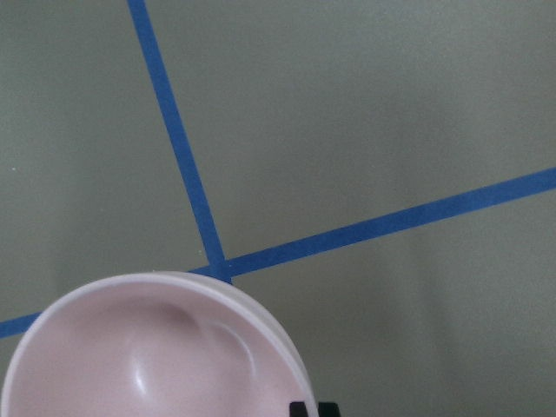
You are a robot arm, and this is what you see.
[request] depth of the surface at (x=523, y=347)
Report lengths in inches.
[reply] around 7.8 inches
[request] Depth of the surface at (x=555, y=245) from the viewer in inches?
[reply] around 7.6 inches
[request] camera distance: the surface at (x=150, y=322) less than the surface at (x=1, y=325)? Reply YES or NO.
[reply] YES
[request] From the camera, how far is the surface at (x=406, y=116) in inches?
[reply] around 8.0 inches
